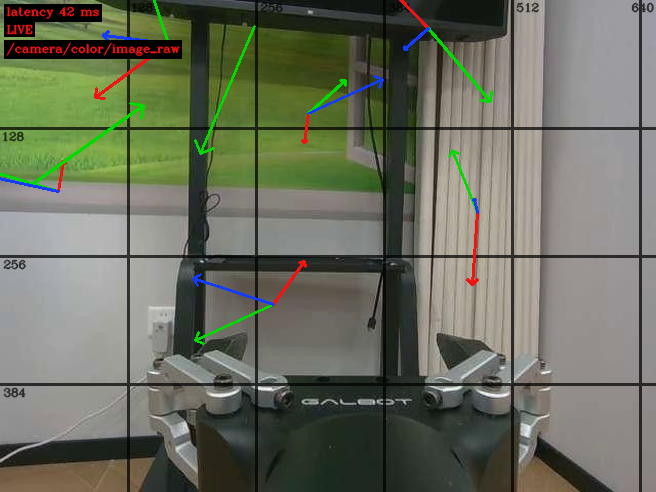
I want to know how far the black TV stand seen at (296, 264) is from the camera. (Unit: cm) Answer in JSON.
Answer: {"answer_cm": 89.2}
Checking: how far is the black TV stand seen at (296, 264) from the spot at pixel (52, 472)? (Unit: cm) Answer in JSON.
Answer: {"answer_cm": 88.6}
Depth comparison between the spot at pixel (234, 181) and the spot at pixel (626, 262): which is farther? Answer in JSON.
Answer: {"answer": "spot at pixel (234, 181)"}
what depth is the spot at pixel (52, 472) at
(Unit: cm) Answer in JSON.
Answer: {"answer_cm": 106.2}
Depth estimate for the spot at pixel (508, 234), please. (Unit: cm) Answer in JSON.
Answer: {"answer_cm": 114.6}
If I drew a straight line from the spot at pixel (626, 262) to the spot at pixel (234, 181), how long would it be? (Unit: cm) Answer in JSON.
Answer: {"answer_cm": 101.7}
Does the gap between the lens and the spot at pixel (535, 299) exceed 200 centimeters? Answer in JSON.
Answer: {"answer": false}
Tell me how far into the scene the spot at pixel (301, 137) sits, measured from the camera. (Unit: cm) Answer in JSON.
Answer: {"answer_cm": 117.8}
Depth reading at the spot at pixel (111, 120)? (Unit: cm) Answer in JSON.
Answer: {"answer_cm": 108.9}
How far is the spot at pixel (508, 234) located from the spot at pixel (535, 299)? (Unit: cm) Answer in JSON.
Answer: {"answer_cm": 21.4}
